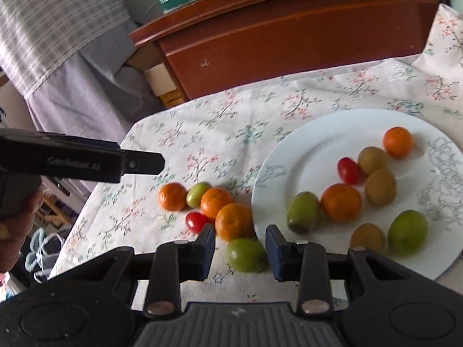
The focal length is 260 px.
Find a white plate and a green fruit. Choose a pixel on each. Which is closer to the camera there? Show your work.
White plate: pixel (312, 150), depth ≈ 26.1 cm
Green fruit: pixel (245, 255), depth ≈ 19.4 cm
Compare the depths: 19.4 < 26.1
Answer: green fruit
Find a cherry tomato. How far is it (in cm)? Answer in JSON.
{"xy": [348, 171], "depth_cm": 21.3}
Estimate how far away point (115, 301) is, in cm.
5.5
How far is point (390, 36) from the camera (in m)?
0.286
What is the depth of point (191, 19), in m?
0.318
